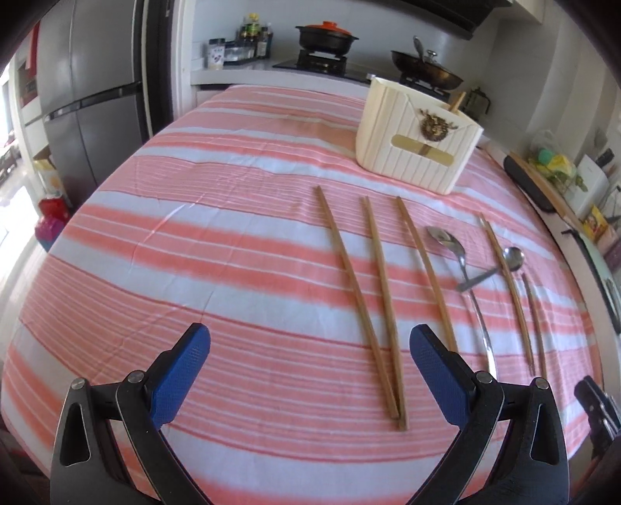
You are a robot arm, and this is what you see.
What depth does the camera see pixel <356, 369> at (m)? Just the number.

0.145

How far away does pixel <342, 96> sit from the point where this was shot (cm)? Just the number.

57.0

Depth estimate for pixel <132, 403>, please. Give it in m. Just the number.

0.048

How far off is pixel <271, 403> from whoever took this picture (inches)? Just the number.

4.8

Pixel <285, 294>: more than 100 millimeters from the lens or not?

yes

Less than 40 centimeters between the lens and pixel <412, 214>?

yes

